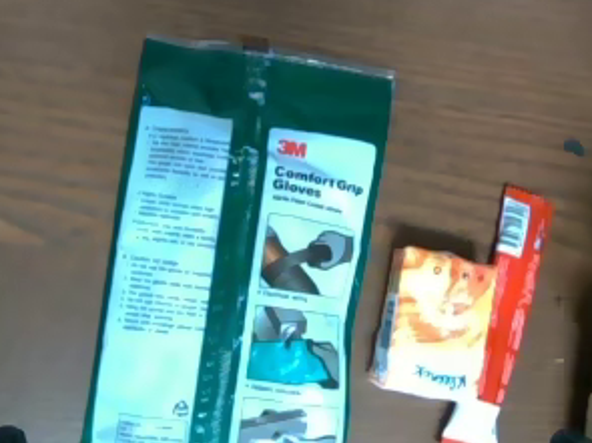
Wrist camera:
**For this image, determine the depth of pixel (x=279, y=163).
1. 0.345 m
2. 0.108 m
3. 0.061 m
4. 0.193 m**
1. 0.345 m

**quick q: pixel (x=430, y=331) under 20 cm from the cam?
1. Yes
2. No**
2. No

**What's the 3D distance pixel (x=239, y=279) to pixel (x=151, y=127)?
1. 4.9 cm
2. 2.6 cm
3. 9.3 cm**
3. 9.3 cm

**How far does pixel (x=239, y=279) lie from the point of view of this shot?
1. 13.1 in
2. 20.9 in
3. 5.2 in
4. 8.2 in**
1. 13.1 in

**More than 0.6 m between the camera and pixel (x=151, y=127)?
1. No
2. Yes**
1. No

